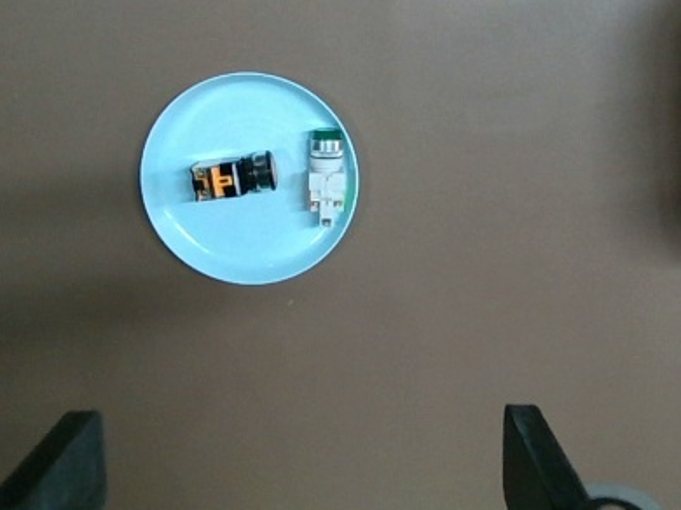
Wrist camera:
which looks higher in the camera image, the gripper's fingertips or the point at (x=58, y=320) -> the point at (x=58, y=320)
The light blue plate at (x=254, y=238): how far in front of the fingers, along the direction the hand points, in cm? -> 43.6 cm
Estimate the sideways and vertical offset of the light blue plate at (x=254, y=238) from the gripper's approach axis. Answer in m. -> 0.077 m left / 0.040 m down
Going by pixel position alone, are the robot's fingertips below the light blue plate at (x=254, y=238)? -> yes
